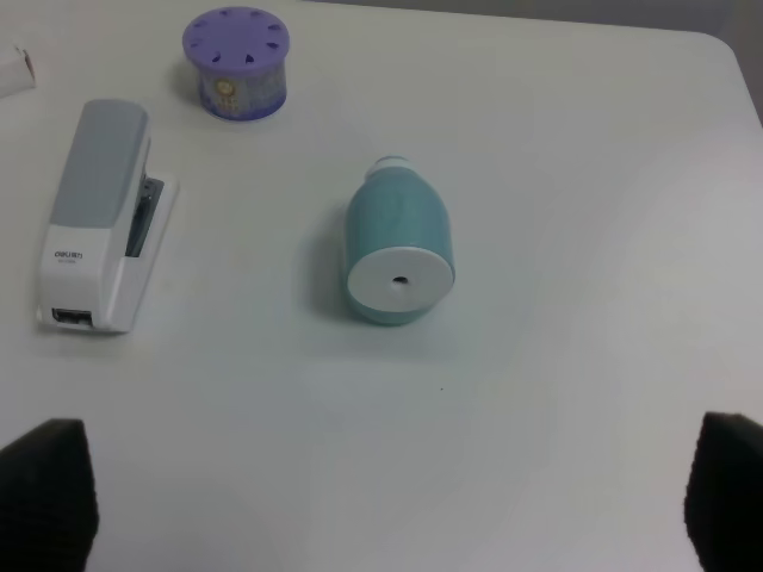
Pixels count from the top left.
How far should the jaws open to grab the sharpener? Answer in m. Around 0.059m.
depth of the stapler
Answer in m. Around 0.410m.
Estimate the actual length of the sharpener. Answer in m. Around 0.102m.
